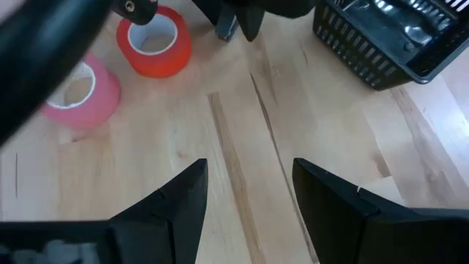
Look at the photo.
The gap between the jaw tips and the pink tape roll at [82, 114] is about 6.1 in.
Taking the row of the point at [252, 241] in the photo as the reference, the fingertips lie above it.
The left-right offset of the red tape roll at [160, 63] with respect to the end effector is 2.8 in to the left.
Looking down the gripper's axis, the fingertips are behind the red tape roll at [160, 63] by 4.3 in.
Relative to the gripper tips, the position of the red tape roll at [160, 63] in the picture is higher.
